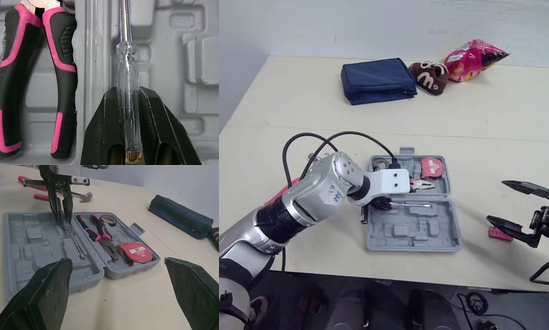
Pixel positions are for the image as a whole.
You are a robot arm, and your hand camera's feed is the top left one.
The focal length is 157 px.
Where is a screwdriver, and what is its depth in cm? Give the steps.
Position in the image: (125, 65)
Edge pixels: (117, 76), (138, 75)
Apparent size = sqrt((138 - 117)**2 + (76 - 75)**2) = 21 px
Real size ~ 1.3 cm
Distance from the camera = focal length * real size / apparent size = 157 * 1.3 / 21 = 9.7 cm
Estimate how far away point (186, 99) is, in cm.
11.3
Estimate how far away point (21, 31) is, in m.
0.099
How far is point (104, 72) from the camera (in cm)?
9.9
